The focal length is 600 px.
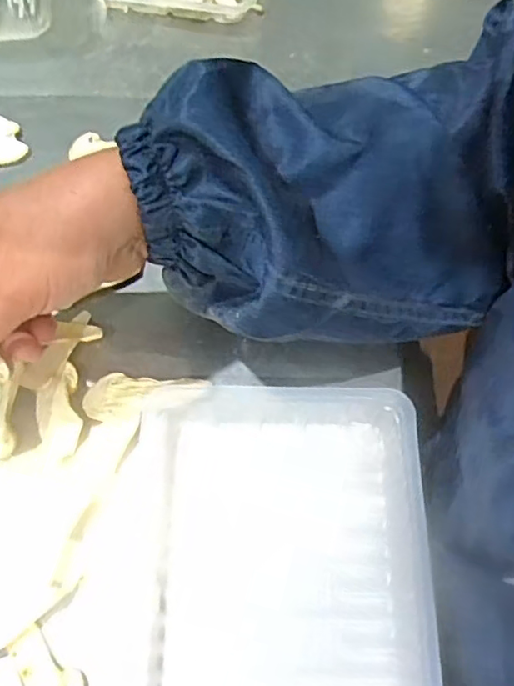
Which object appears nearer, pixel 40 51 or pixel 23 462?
pixel 23 462

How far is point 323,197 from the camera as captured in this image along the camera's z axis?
285 millimetres

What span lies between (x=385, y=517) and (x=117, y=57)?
0.396m

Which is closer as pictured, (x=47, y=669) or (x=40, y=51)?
(x=47, y=669)

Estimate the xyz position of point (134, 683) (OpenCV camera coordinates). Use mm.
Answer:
(-59, 163, 274)

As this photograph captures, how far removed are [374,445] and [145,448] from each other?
0.127m

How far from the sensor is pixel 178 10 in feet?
1.613

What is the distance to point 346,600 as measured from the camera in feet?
0.959

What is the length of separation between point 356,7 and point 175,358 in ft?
1.172

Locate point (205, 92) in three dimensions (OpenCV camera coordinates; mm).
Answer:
(-22, -104, 262)

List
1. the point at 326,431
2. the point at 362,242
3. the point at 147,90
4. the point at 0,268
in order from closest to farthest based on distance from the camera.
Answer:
1. the point at 0,268
2. the point at 362,242
3. the point at 326,431
4. the point at 147,90

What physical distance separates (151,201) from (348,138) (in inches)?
3.63

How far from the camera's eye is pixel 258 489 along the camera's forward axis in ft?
1.056

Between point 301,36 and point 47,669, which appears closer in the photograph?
point 47,669

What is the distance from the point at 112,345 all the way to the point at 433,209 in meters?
0.193

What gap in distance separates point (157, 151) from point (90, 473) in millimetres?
169

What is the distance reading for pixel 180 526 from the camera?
12.20 inches

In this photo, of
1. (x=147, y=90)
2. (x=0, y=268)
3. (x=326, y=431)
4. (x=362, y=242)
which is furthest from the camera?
(x=147, y=90)

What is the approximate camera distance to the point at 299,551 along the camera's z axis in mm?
306

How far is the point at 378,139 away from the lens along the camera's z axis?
278 millimetres

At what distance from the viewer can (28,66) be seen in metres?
0.482

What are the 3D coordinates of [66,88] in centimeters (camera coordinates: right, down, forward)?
(-14.5, -19.1, 47.4)

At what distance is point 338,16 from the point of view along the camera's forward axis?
0.517 meters
